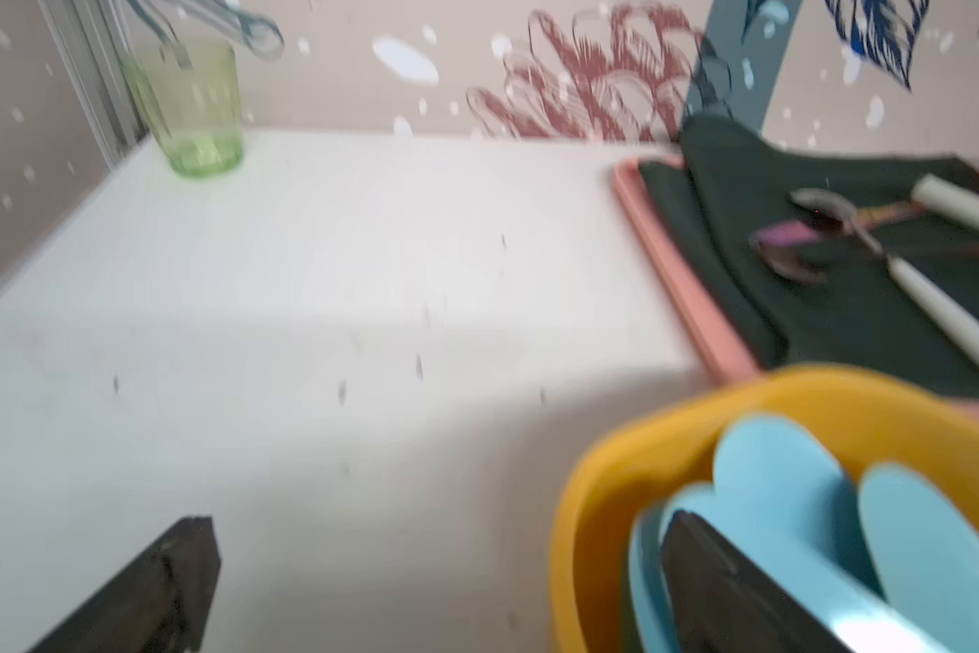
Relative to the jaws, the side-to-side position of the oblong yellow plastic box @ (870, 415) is 15.9 cm to the right.
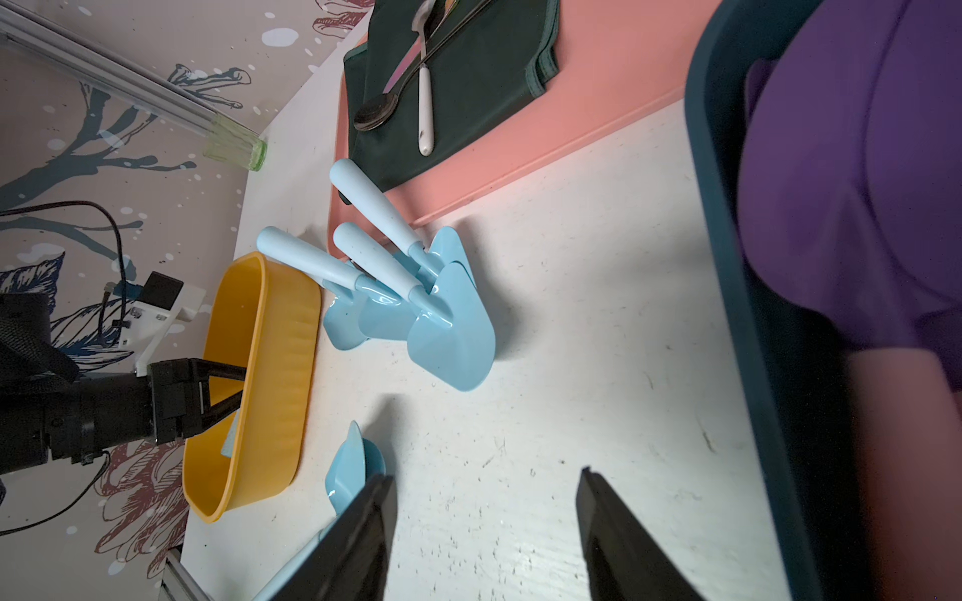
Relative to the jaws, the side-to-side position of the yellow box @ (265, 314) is 21.0 cm to the left.
